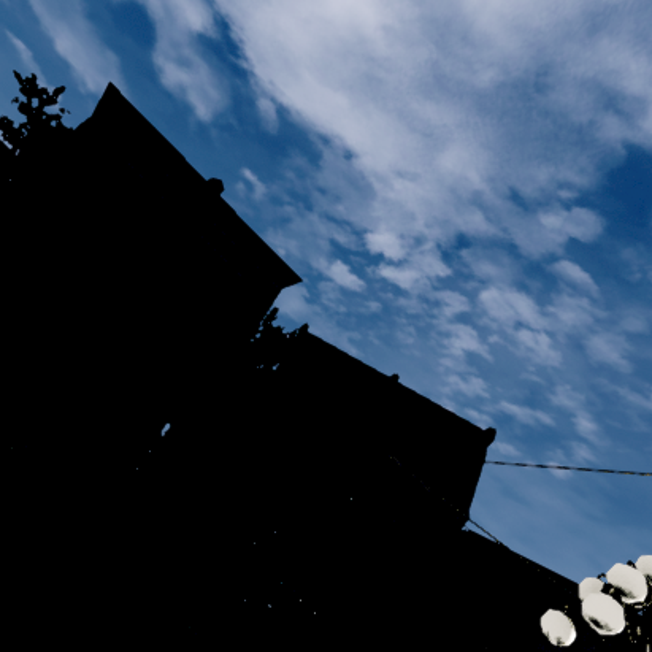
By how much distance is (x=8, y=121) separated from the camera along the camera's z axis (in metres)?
12.0

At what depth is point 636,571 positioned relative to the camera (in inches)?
167

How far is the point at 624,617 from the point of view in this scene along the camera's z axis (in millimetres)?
4125

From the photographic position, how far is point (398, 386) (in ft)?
83.6

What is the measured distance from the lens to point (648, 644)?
13.9 feet
